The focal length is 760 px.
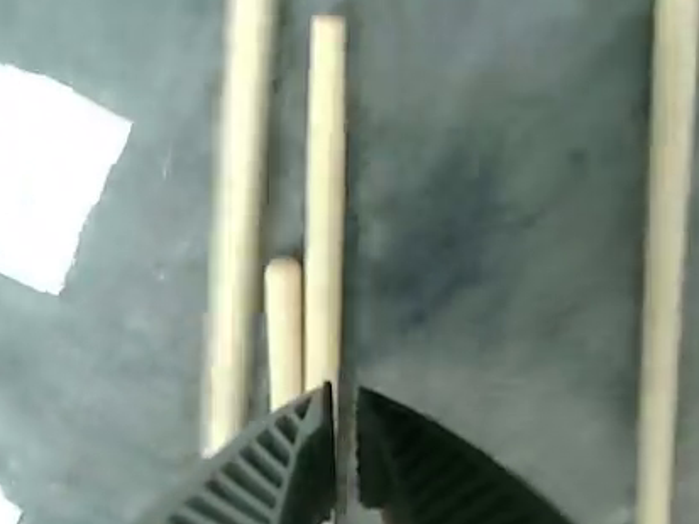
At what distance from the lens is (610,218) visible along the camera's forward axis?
121 millimetres

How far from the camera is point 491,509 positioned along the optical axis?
9.5cm

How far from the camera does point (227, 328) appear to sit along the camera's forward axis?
0.435 ft

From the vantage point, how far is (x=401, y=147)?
0.385ft

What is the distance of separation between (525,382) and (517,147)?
4.4cm

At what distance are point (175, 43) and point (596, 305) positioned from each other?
0.258ft

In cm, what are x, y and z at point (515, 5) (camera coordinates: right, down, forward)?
(2.3, -3.6, 10.7)

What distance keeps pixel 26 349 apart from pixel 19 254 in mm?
19

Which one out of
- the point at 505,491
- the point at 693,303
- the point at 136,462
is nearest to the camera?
the point at 505,491

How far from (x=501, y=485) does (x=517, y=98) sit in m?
0.056

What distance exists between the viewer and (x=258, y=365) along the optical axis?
13.7 centimetres

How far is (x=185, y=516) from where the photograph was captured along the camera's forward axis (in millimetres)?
95

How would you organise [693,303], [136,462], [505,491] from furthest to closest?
[136,462]
[693,303]
[505,491]

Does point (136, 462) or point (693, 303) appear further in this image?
point (136, 462)

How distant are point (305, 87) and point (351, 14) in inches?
0.48

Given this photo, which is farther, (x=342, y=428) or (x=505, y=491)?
(x=342, y=428)

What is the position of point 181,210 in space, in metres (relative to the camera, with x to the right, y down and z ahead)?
(-0.027, -0.008, 0.124)

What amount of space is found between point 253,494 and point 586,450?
0.235ft

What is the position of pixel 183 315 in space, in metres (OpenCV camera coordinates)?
(-0.028, 0.009, 0.133)

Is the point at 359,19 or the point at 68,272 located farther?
the point at 68,272

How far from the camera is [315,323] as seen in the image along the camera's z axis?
0.130m

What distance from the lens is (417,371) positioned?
13.5 cm

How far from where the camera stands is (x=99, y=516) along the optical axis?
6.07 inches
